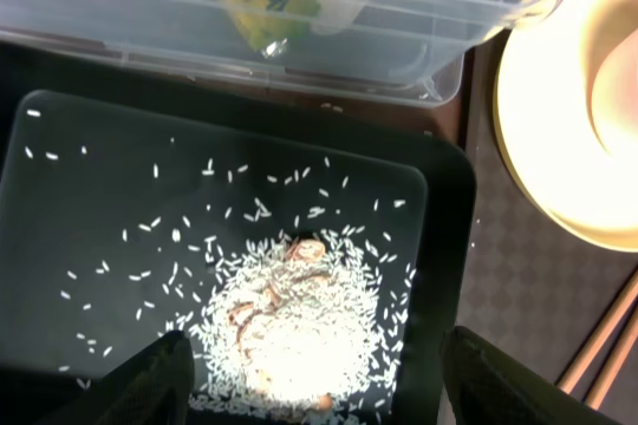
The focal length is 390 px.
Question: camera to the yellow plate @ (x=616, y=201) distance pls
Answer in cm.
Answer: 26.0 cm

Question: Must the jaws be moved left so they line up with the yellow plate @ (x=616, y=201)?
Answer: nope

